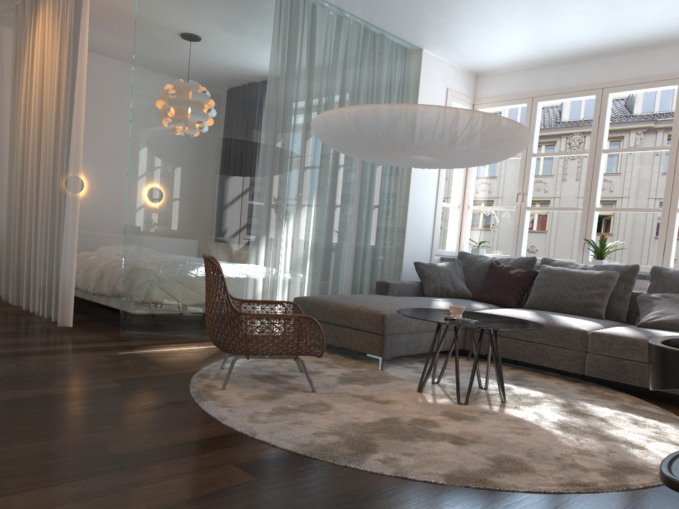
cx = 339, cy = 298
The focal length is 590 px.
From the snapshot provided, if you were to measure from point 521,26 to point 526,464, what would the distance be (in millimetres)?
3957

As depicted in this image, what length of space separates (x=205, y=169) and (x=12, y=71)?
2.72 metres

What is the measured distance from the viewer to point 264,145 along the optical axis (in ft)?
14.7

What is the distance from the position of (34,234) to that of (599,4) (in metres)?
4.84

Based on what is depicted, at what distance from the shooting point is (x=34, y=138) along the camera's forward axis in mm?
4975

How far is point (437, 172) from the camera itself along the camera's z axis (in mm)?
6060

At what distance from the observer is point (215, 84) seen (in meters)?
4.13

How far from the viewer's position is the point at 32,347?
3.84 m

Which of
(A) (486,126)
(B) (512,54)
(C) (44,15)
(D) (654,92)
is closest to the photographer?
(A) (486,126)

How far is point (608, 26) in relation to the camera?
476cm

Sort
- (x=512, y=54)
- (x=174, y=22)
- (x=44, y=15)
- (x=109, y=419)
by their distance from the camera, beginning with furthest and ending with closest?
(x=512, y=54), (x=44, y=15), (x=174, y=22), (x=109, y=419)

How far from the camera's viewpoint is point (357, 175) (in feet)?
17.2

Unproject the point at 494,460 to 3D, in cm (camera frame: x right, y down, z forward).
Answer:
(64, 66, 240)

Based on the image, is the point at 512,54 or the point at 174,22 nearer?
the point at 174,22

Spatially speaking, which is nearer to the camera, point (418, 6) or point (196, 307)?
point (196, 307)

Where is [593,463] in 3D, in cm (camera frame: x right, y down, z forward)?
(107, 69, 246)

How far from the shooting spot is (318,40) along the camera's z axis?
474 cm

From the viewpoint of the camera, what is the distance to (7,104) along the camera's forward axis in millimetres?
6141

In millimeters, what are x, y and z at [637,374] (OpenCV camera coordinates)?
(1901, 482, 3740)

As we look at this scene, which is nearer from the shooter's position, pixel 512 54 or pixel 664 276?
pixel 664 276

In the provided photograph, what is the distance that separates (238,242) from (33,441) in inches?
96.7

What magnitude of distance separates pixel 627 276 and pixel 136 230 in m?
3.72

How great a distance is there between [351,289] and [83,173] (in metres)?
3.63
